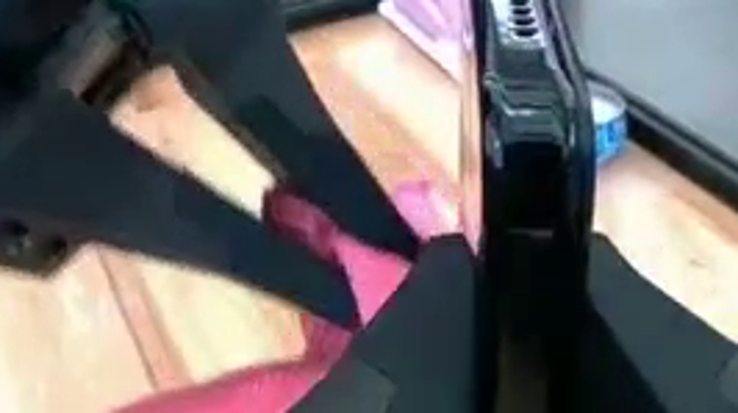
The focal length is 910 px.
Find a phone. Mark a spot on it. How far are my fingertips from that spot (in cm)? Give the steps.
Where the fingertips would meet: pixel (517, 280), depth ≈ 10.9 cm
Phone: pixel (525, 87), depth ≈ 9.1 cm
Forward = object depth − fingertip depth = 9.1 − 10.9 = -1.8 cm
Right of the fingertips ≈ -0.1 cm
Down from the fingertips ≈ -2.2 cm
Distance = √(forward² + right² + down²) = √((-1.8)² + (-0.1)² + (-2.2)²) = 2.8 cm
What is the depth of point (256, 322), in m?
0.466
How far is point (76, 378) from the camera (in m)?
0.435
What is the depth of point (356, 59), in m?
0.730
